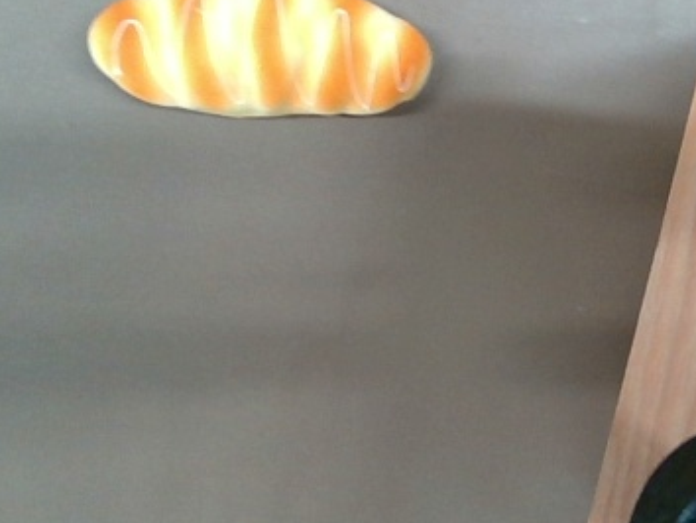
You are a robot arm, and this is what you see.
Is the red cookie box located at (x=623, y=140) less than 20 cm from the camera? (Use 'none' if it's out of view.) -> none
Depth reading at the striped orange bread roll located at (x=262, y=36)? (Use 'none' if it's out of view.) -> ~30.8 cm
